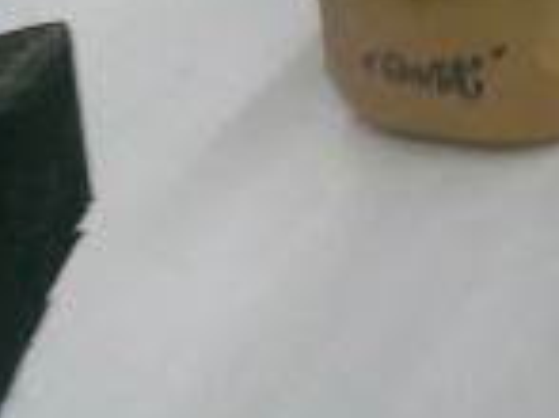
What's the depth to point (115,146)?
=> 27.9 centimetres
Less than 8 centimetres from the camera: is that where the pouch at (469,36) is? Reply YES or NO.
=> NO
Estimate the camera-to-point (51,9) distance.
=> 34.9 centimetres
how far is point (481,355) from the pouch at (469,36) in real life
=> 7.3 centimetres
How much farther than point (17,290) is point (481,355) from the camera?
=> 9.8 centimetres
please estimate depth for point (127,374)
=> 21.9 centimetres
